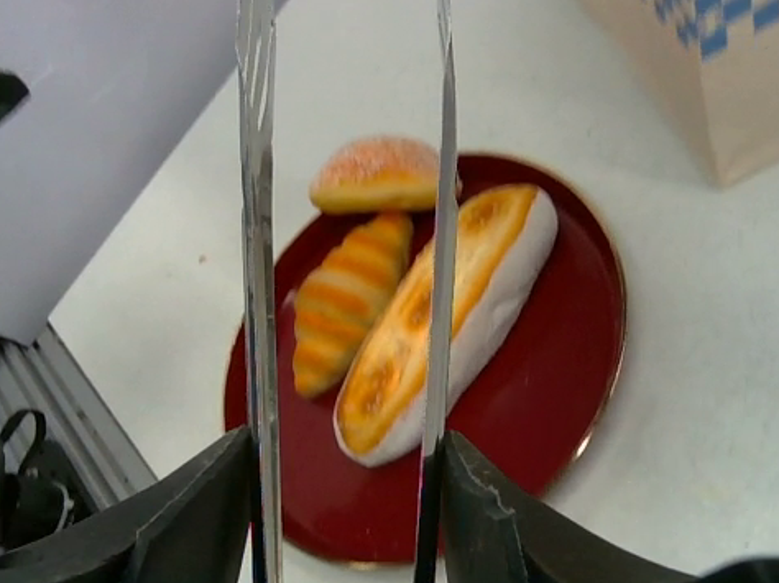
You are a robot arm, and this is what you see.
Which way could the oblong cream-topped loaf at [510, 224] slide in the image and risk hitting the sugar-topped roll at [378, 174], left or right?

left

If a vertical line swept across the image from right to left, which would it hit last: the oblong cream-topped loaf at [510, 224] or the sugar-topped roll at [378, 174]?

the sugar-topped roll

